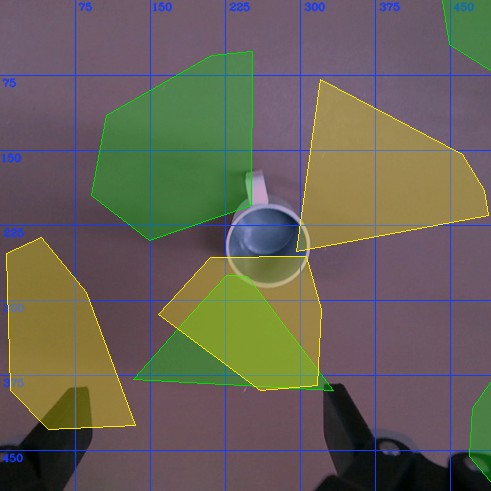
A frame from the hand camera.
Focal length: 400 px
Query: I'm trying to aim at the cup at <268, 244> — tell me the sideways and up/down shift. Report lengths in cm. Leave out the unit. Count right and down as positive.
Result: 5.4, -2.6
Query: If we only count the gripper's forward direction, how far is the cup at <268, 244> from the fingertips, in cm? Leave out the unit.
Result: 31.9
